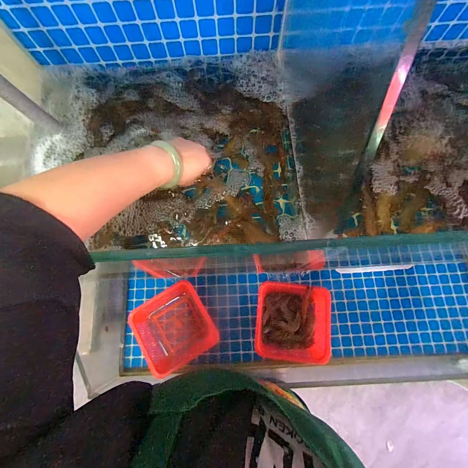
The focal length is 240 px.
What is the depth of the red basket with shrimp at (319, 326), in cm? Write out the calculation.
Endpoints: (292, 283), (292, 362)
Physical size ≈ 21.8 cm
Apparent size = 362 − 283 = 79 px
Distance = focal length × physical size / apparent size = 240 × 21.8 / 79 = 66.2 cm
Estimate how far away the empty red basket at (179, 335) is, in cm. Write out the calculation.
Endpoints: (141, 351), (208, 312)
Physical size ≈ 21.6 cm
Apparent size = √((208 − 141)² + (351 − 312)²) = 78 px
Distance = focal length × physical size / apparent size = 240 × 21.6 / 78 = 66.5 cm
